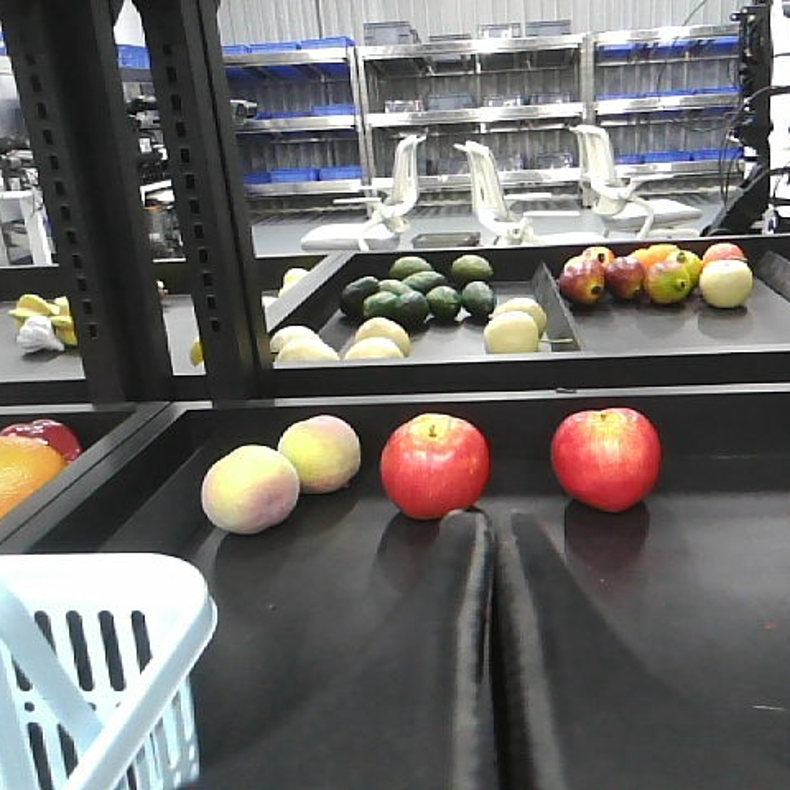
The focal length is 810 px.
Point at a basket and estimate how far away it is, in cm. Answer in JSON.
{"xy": [86, 642], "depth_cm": 41.1}
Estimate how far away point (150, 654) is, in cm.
41.0
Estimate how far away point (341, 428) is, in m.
0.801
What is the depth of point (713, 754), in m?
0.063
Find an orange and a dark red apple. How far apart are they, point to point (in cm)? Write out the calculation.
Orange: at (9, 468), depth ≈ 71.9 cm
Dark red apple: at (604, 451), depth ≈ 70.0 cm
Difference across the image ≈ 51.7 cm
Depth difference = 71.9 - 70.0 = 1.9 cm
Total distance = √(difference across the image² + depth difference²) = √(51.7² + 1.9²) = 51.7 cm
